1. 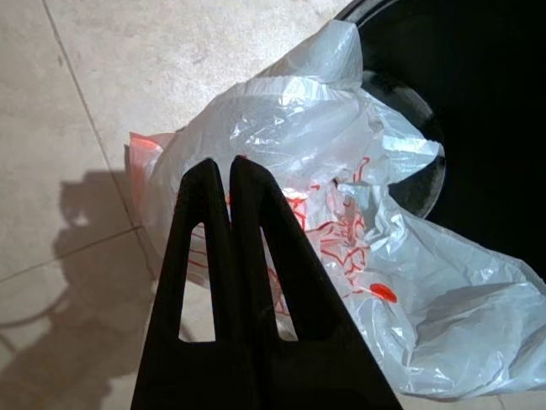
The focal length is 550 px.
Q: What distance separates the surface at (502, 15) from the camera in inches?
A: 15.7 inches from the camera.
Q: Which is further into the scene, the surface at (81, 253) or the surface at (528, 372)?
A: Looks like the surface at (81, 253).
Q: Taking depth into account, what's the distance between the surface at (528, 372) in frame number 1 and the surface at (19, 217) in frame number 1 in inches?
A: Around 18.7 inches, point to point.
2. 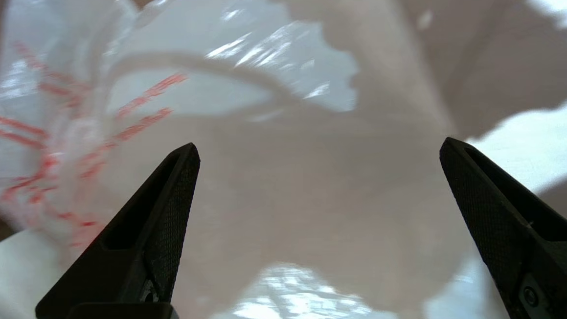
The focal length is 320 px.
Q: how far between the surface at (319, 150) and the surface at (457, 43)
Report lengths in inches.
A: My estimate is 4.3 inches.
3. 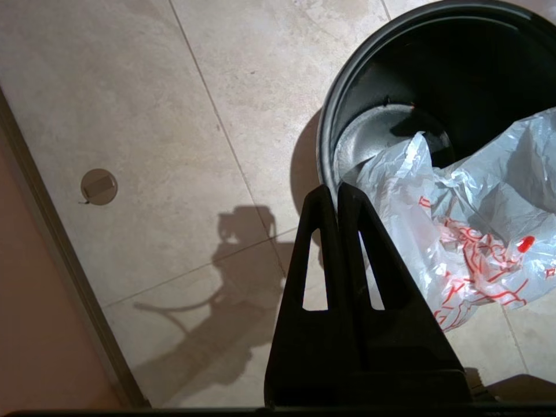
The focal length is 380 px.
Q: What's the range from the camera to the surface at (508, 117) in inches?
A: About 16.1 inches.
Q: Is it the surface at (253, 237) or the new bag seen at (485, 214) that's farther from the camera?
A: That's the surface at (253, 237).
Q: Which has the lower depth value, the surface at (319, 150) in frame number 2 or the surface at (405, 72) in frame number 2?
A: The surface at (405, 72) in frame number 2 is nearer.
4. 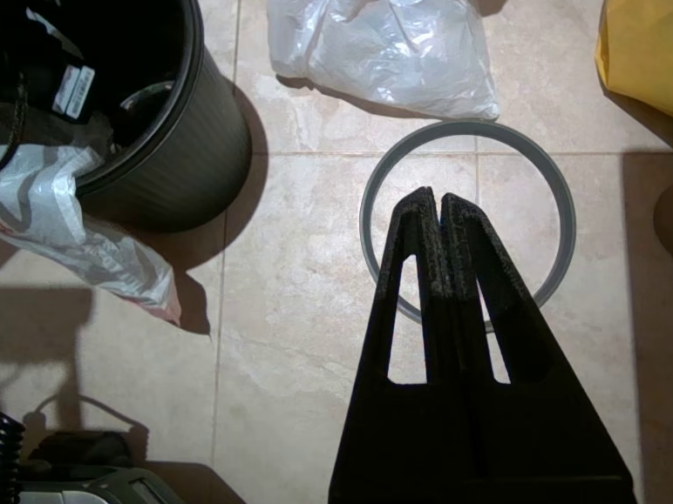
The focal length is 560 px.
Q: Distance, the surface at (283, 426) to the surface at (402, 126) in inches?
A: Roughly 15.0 inches.
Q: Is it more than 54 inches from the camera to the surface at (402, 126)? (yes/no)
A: no
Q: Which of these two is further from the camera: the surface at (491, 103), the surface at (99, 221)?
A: The surface at (491, 103) is deeper.
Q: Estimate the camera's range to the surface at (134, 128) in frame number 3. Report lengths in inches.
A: 23.8 inches.
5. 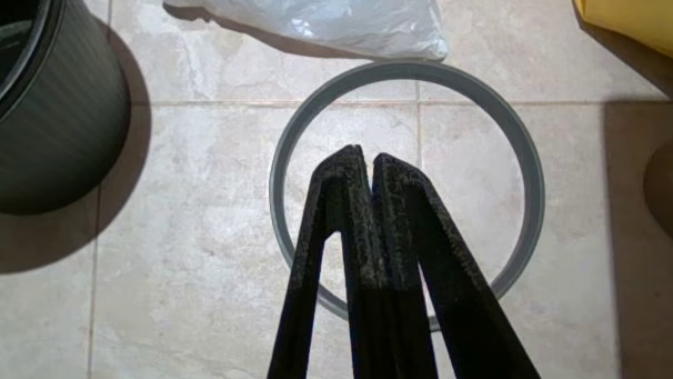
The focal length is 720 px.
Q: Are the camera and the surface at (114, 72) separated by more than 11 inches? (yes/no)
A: yes
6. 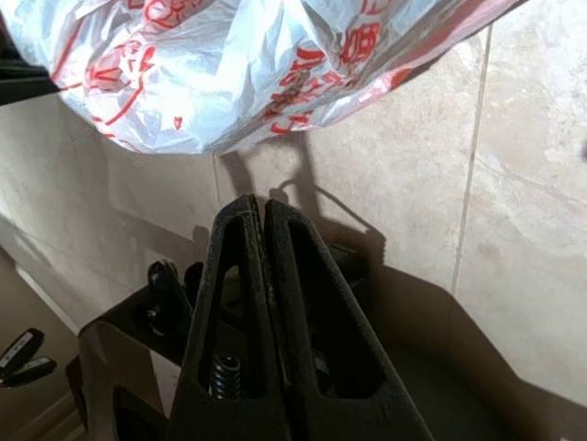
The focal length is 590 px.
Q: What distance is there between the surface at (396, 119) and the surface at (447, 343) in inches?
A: Approximately 9.7 inches.
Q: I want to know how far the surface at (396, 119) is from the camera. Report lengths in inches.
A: About 21.2 inches from the camera.
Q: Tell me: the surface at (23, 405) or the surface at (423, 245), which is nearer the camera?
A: It looks like the surface at (423, 245) is nearer.
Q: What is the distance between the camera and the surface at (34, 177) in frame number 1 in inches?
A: 21.8 inches.
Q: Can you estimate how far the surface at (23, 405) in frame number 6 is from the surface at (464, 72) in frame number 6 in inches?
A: It comes to 40.5 inches.
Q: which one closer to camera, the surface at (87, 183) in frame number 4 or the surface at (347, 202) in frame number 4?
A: The surface at (87, 183) in frame number 4 is in front.
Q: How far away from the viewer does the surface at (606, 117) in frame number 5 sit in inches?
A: Close to 27.2 inches.
